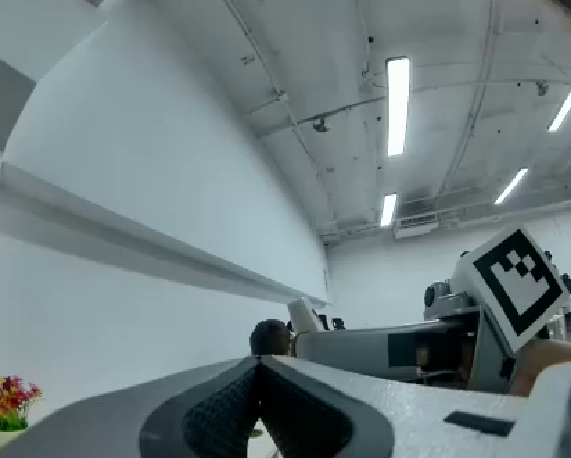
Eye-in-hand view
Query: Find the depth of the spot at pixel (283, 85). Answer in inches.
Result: 74.1in
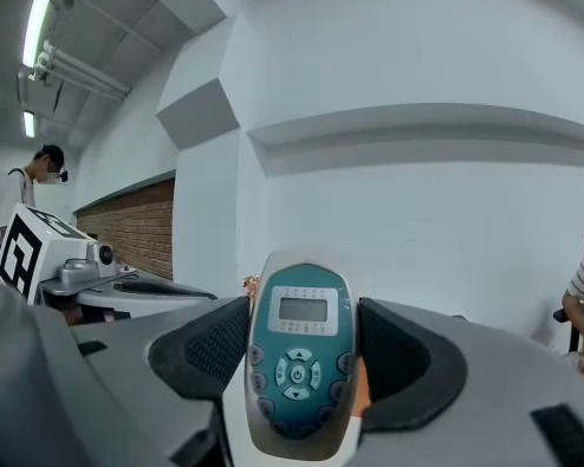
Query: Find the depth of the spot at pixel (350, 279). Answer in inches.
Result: 3.8in
